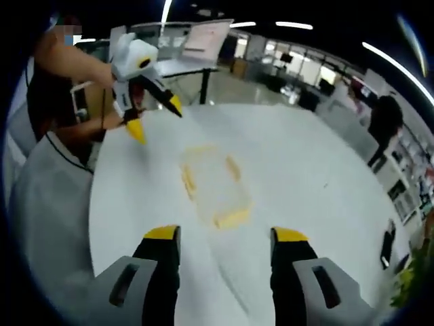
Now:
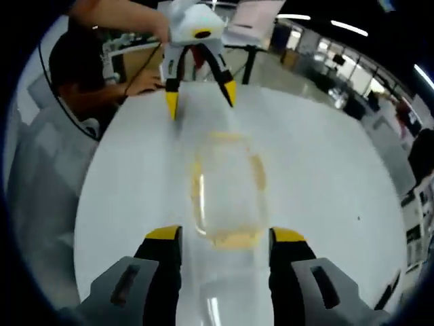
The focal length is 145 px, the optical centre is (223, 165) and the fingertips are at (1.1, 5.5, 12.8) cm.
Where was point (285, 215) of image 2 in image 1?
[265, 198]
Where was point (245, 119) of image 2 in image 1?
[210, 133]
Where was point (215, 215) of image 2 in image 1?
[206, 213]
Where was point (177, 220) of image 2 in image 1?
[175, 221]
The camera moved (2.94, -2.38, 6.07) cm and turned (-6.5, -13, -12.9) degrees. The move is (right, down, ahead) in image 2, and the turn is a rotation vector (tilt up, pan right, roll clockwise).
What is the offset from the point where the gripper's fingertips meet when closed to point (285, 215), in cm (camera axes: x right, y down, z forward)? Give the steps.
Same point in image 1: (265, 198)
Lens distortion: too large to triangulate
Depth by eye: about 20.5 cm
Right of the camera: about 9.9 cm
Down from the camera: about 8.0 cm
Offset = (right, down, depth) - fingertips = (9.9, 8.0, 20.5) - (1.1, 5.5, 12.8) = (8.8, 2.5, 7.7) cm
Would the fingertips close on that exact spot? no
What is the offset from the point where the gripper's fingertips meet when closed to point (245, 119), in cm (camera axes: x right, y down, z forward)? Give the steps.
Same point in image 1: (210, 133)
Lens distortion: small
Corrected for the turn = (210, 133) rotated by (6.5, 13, 12.9) degrees = (253, 116)
Shift in x = 253 - 245 = 8 px, too small to triangulate
Depth by eye: about 32.6 cm
Right of the camera: about 5.2 cm
Down from the camera: about -10.6 cm
Offset = (right, down, depth) - fingertips = (5.2, -10.6, 32.6) - (1.1, 5.5, 12.8) = (4.1, -16.1, 19.8) cm
Would the fingertips close on that exact spot? no
